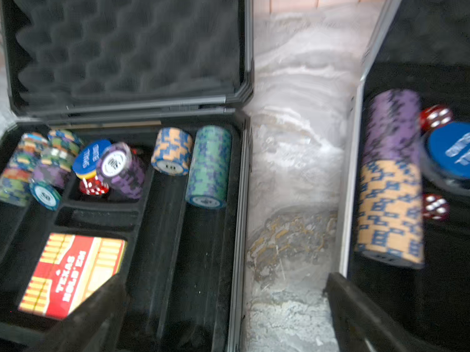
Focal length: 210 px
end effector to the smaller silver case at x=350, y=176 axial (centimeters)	9.6
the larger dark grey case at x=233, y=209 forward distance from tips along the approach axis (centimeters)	8.8
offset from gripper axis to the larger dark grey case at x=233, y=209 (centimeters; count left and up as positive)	(-0.3, -2.7)
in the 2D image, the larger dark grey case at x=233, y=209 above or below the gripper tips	above
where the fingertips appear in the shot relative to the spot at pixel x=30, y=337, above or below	above
